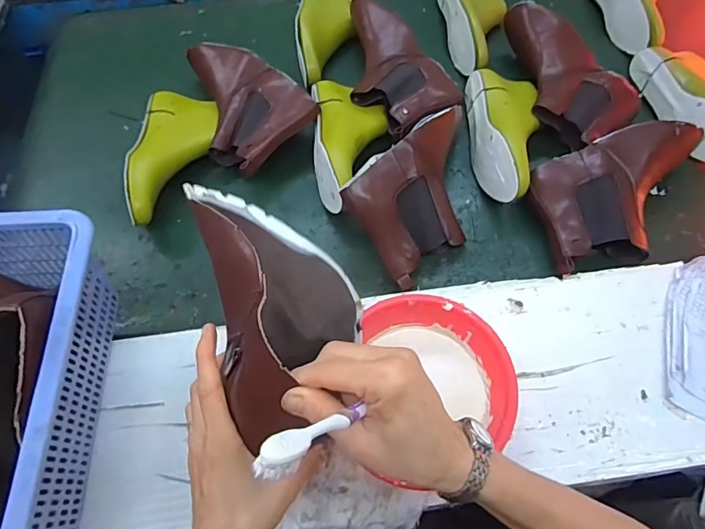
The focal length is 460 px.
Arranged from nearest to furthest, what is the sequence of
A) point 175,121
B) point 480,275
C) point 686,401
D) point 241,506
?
1. point 241,506
2. point 686,401
3. point 480,275
4. point 175,121

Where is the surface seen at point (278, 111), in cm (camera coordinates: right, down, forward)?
(-11.2, -23.5, 71.2)

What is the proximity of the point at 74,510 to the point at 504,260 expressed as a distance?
581 mm

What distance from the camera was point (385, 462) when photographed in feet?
0.959

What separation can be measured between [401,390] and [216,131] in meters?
0.570

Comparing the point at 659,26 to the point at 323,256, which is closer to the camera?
the point at 323,256

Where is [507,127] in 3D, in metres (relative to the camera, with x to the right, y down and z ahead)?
(0.225, -0.199, 0.659)

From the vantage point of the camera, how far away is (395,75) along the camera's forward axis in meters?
0.715

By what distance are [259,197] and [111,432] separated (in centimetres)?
37.1

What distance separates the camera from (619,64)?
827 mm

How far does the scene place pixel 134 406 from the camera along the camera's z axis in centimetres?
54.3

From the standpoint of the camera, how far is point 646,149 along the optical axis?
62.0 cm

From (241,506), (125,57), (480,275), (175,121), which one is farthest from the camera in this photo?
(125,57)

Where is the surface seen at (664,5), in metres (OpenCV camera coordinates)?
(0.704, -0.583, 1.010)

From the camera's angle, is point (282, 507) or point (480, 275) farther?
point (480, 275)

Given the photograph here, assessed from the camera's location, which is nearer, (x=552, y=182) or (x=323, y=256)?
(x=323, y=256)

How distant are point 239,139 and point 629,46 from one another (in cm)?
71.4

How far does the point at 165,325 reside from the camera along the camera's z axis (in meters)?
0.629

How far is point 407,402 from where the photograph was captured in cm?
28.5

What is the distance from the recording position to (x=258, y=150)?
69.1cm

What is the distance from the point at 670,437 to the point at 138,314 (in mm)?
672

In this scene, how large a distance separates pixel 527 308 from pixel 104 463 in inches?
20.58

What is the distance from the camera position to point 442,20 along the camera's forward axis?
35.14 inches
